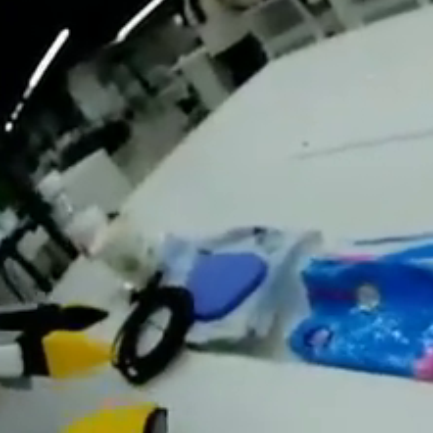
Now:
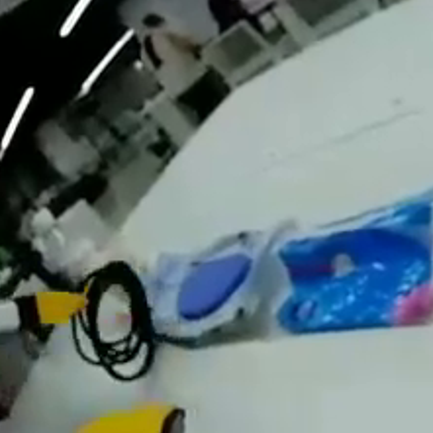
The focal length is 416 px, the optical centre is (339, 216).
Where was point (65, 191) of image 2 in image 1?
[87, 136]
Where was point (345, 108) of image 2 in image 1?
[388, 107]
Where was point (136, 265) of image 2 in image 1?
[143, 247]
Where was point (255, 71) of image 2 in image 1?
[295, 44]
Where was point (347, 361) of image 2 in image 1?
[359, 407]
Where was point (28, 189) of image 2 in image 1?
[51, 128]
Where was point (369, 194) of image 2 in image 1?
[405, 215]
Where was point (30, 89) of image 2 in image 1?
[65, 30]
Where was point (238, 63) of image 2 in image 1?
[278, 32]
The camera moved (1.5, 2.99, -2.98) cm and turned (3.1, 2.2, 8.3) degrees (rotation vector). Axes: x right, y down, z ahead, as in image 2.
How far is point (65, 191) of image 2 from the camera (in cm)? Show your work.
Match in image 1: (87, 136)
Lens distortion: too large to triangulate
Depth ≈ 431.3 cm
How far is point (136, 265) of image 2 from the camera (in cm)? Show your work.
Match in image 1: (143, 247)
Lens distortion: too large to triangulate
Depth ≈ 45.7 cm
